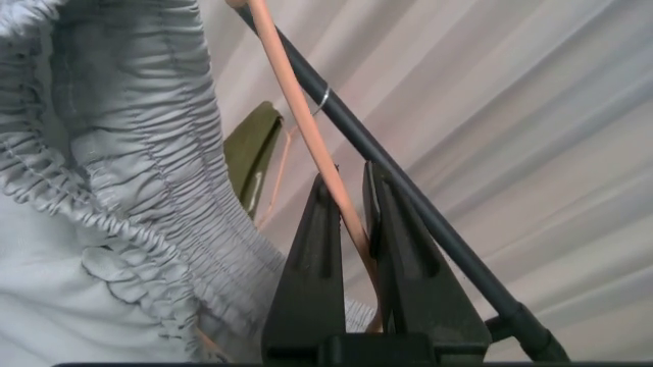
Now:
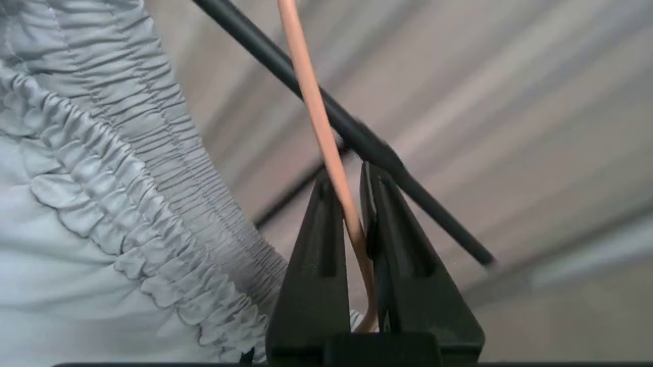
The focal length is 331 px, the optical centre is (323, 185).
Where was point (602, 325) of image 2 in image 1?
out of view
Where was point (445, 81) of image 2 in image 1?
[588, 229]
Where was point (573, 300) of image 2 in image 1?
out of view
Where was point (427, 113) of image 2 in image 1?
[563, 259]
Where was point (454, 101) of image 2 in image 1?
[600, 252]
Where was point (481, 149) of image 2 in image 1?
[637, 313]
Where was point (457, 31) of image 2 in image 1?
[606, 181]
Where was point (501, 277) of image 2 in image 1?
out of view
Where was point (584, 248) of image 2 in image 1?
out of view
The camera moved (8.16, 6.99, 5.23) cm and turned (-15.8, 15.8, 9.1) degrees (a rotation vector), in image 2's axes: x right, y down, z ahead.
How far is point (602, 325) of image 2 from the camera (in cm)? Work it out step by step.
Match in image 1: out of view, so can't triangulate
Depth ≈ 92.1 cm
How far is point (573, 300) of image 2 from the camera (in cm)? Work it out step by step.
Match in image 1: out of view, so can't triangulate
Depth ≈ 101.9 cm
